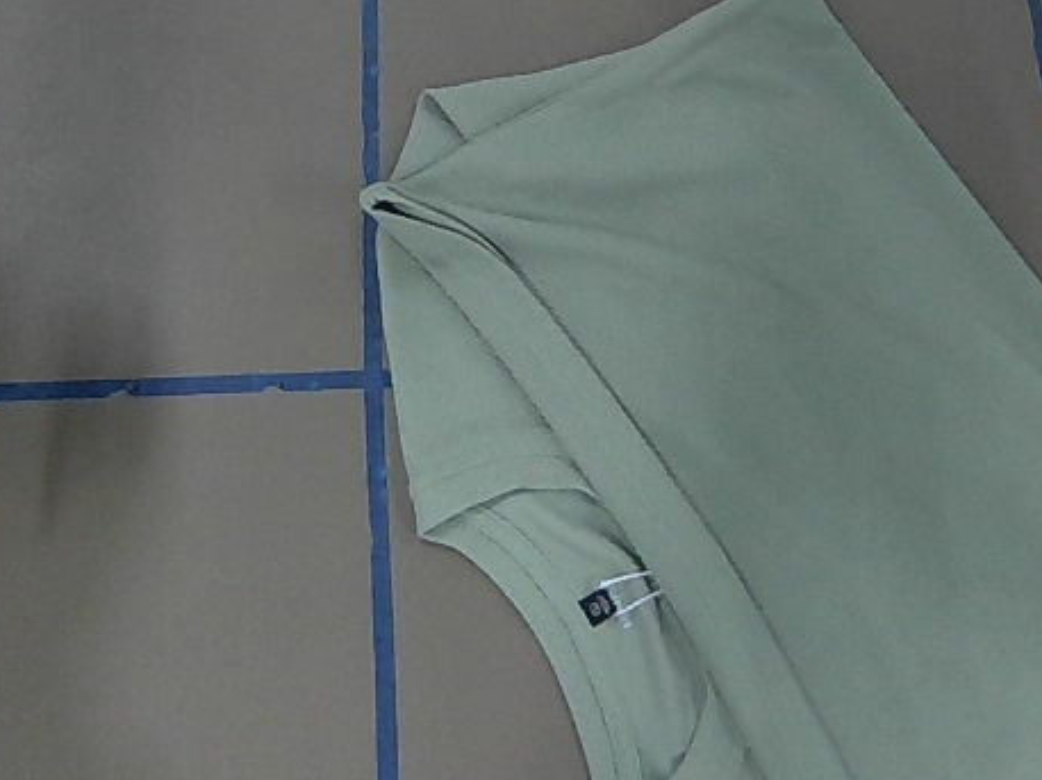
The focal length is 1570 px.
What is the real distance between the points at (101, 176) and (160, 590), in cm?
23.4
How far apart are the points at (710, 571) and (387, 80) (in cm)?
33.0
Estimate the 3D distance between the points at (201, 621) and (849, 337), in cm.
36.8
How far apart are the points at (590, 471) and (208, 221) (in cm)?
25.1
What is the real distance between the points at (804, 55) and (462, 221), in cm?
23.0
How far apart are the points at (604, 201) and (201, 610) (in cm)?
30.3
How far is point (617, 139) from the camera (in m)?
0.876
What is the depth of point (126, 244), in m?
0.860
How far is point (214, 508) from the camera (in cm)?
80.6
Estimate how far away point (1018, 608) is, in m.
0.785
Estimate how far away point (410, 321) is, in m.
0.839
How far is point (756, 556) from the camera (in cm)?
79.9
